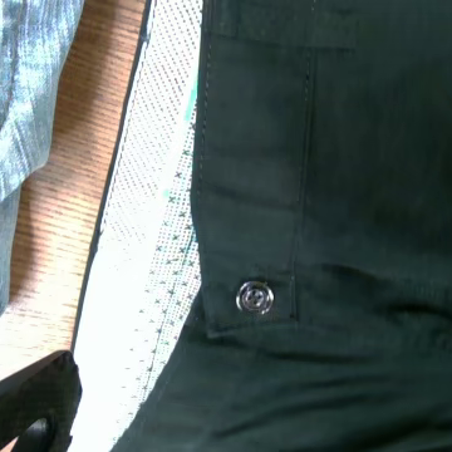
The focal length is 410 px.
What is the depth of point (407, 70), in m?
0.157
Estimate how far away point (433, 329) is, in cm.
19.5
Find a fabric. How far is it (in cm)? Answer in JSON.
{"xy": [436, 182], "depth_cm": 17.4}
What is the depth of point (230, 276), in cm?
16.8
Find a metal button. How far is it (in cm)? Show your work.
Location: (255, 295)
Edge pixels: (236, 297), (273, 297)
Size in pixels = 273 - 236 = 37 px
Real size ≈ 1.5 cm
Distance from the camera = focal length * real size / size in pixels = 410 * 1.5 / 37 = 16.6 cm
